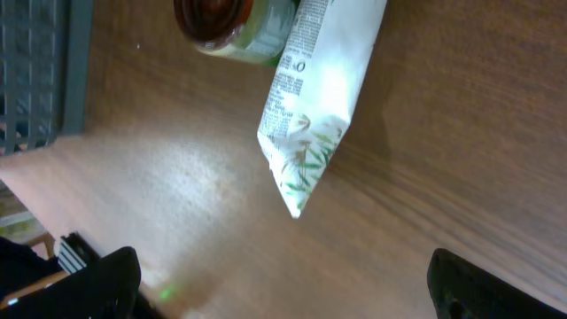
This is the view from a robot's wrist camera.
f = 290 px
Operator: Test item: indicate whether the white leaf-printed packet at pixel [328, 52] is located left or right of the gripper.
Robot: right
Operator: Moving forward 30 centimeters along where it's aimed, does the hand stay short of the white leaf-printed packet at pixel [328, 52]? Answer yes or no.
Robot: No
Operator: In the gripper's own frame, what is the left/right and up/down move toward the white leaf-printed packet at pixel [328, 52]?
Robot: Right by 2.9 centimeters / up by 5.7 centimeters
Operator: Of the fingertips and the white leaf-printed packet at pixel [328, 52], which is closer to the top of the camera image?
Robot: The white leaf-printed packet at pixel [328, 52]
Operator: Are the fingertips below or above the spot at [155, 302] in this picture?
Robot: Above
